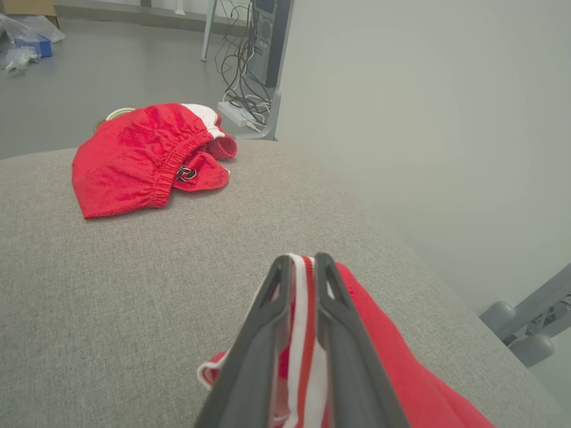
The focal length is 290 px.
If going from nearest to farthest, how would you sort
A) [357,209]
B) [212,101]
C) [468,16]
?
[357,209], [468,16], [212,101]

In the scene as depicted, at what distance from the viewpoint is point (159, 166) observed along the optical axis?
0.317 metres

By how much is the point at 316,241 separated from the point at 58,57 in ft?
5.341

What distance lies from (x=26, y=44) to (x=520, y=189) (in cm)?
181.0

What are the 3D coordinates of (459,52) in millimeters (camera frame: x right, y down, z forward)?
(300, -279, 485)

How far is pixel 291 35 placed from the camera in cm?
89.2

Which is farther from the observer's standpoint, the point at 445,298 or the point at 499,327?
the point at 499,327

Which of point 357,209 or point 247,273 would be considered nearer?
point 247,273

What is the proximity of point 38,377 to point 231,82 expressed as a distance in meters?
1.593

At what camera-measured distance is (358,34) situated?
26.35 inches

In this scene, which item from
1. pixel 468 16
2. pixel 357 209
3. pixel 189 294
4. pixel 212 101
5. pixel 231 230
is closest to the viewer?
pixel 189 294

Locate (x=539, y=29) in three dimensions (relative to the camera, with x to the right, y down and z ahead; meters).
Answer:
(0.360, -0.263, 0.383)

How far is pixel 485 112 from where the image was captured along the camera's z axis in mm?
466

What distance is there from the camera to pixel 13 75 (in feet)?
3.747

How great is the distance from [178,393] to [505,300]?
538 mm

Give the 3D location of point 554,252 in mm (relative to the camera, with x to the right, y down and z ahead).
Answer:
(403, 59, 412)

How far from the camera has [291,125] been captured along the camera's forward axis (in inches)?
39.10

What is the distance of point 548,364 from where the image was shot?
0.444 meters

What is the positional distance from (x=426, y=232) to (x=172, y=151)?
20.16 inches

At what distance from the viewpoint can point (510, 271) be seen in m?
0.470

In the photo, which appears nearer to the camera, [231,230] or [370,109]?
[231,230]

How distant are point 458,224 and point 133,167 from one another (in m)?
0.539

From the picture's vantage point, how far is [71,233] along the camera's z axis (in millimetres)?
266
